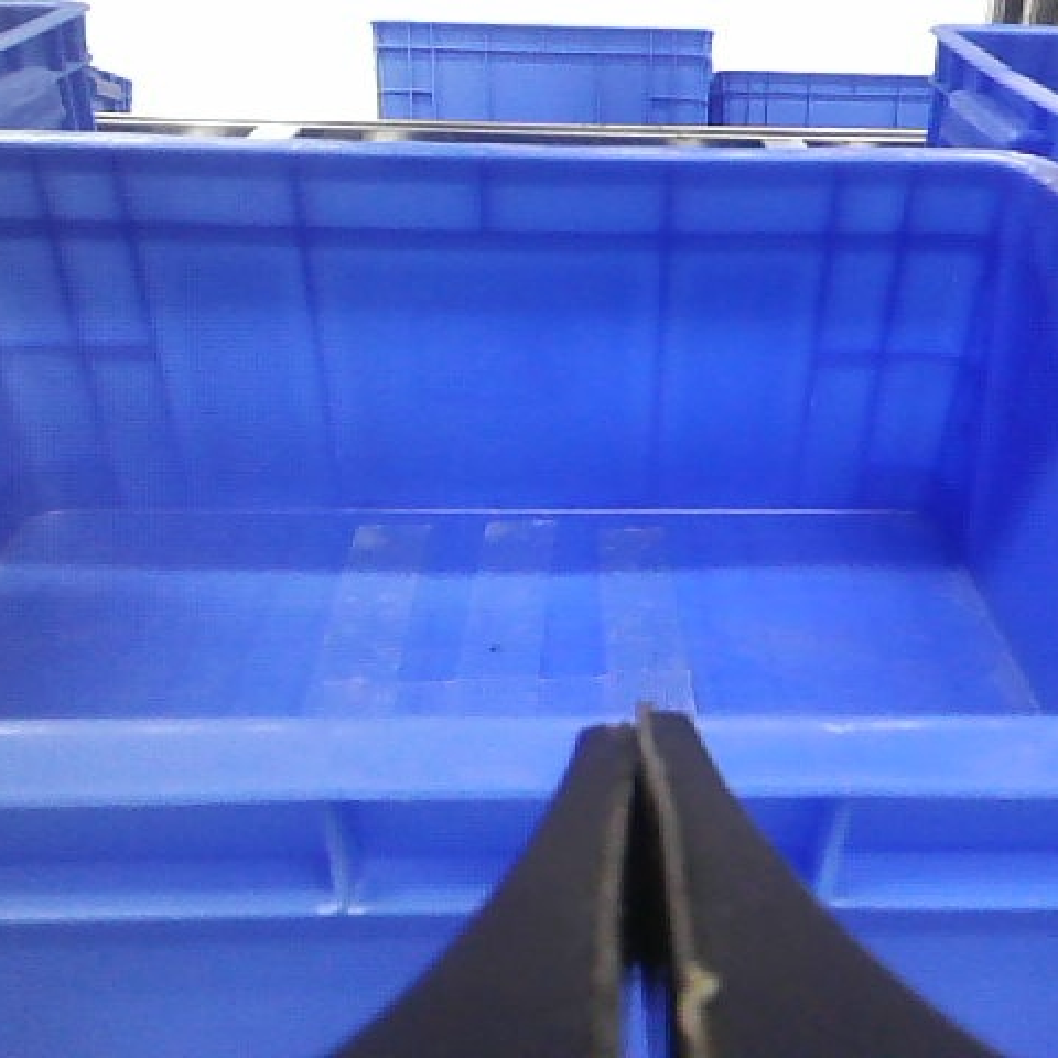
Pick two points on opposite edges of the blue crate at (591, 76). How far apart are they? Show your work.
True span ≈ 30.9 cm
Opposite edges: (379, 69), (709, 78)
Span in pixels = sqrt((709 - 379)^2 + (78 - 69)^2) = 330 px
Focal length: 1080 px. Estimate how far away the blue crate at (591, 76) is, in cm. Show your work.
Depth = focal length * true span / span in pixels = 1080 * 30.9 / 330 = 101.1 cm
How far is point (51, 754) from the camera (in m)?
0.139
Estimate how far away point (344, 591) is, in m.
0.413
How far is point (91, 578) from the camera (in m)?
0.417
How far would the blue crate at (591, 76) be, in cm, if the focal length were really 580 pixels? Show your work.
Depth = focal length * true span / span in pixels = 580 * 30.9 / 330 = 54.3 cm
